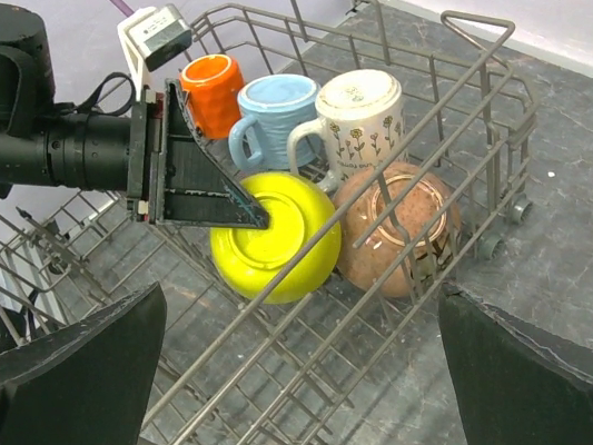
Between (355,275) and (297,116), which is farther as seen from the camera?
(297,116)

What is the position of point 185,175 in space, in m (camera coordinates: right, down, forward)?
(-0.079, -0.033, 0.344)

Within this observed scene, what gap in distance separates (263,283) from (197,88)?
0.36 m

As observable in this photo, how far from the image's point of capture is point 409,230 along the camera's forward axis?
1.337ft

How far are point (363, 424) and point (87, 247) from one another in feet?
1.61

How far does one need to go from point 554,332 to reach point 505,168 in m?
0.20

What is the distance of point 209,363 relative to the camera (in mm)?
536

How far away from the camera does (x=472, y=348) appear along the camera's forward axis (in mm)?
118

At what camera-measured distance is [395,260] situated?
379 millimetres

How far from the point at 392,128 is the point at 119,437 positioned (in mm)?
410

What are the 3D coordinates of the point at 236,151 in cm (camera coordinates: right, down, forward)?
(-6.9, -8.1, 55.9)

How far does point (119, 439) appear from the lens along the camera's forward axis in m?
0.11

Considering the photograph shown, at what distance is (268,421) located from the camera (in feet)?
1.51

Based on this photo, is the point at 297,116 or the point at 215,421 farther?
the point at 297,116

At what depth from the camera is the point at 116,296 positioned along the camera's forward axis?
641mm

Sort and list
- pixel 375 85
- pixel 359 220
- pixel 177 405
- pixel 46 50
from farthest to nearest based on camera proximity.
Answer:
pixel 177 405 > pixel 375 85 > pixel 359 220 > pixel 46 50

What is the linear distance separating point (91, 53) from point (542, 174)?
2.064 feet

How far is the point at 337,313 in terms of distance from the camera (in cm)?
51.9

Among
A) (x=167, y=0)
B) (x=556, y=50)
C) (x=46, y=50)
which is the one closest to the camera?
(x=46, y=50)

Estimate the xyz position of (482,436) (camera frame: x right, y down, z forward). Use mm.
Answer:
(44, 51, 110)

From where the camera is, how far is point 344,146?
482 mm

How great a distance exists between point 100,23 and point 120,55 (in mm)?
50

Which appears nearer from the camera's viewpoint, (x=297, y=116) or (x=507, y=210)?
(x=507, y=210)
